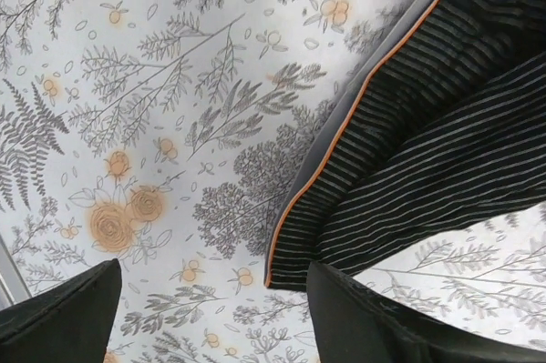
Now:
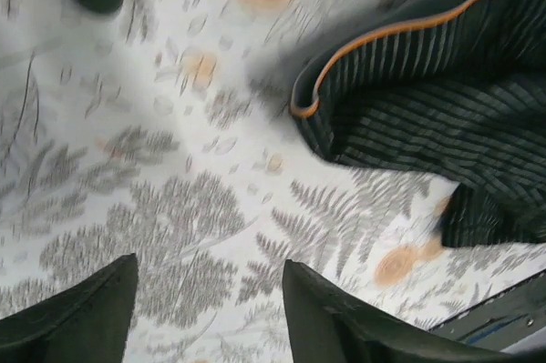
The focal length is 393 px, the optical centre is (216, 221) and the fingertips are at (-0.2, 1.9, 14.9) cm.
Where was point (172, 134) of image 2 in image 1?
[320, 63]
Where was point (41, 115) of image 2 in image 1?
[234, 62]
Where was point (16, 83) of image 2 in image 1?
[222, 44]
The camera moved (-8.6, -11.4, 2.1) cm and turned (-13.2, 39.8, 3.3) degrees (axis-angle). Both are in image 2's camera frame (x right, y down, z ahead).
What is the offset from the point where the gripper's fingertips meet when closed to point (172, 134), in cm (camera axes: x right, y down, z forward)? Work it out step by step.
Same point in image 1: (320, 63)
Lens distortion: small
With the camera's turn undone = (320, 63) rotated by (13.2, -39.8, -3.3) degrees = (11, -75)
Disparity in y = -75 - 134 = -209 px
Pixels from centre = -75 - 221 = -296 px
Depth = (focal length * move down - pixels from centre * move ahead) / disparity = (393 * (-11.4) - (-296) * 2.1) / (-209) = (-4480.2 - (-621.6)) / (-209) = -3858.6 / (-209) = 18.5 cm
Right of the camera = (x - centre x) * depth / focal length = (172 - 216) * 18.5 / 393 = -2.1 cm
Down from the camera = (y - centre y) * depth / focal length = (134 - 221) * 18.5 / 393 = -4.1 cm
Offset = (right, down, depth) - fingertips = (-2.1, -4.1, 18.5) - (-0.2, 1.9, 14.9) = (-1.9, -6.0, 3.6) cm
Between the fingers? no
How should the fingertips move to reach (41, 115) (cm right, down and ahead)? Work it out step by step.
Same point in image 1: (234, 62)
Lens distortion: small
With the camera's turn undone = (234, 62) rotated by (13.2, -39.8, -3.3) degrees = (-128, -120)
Disparity in y = -120 - 115 = -235 px
Pixels from centre = -120 - 221 = -341 px
Depth = (focal length * move down - pixels from centre * move ahead) / disparity = (393 * (-11.4) - (-341) * 2.1) / (-235) = (-4480.2 - (-716.1)) / (-235) = -3764.1 / (-235) = 16.0 cm
Right of the camera = (x - centre x) * depth / focal length = (41 - 216) * 16.0 / 393 = -7.1 cm
Down from the camera = (y - centre y) * depth / focal length = (115 - 221) * 16.0 / 393 = -4.3 cm
Offset = (right, down, depth) - fingertips = (-7.1, -4.3, 16.0) - (-0.2, 1.9, 14.9) = (-6.9, -6.2, 1.1) cm
Between the fingers? no
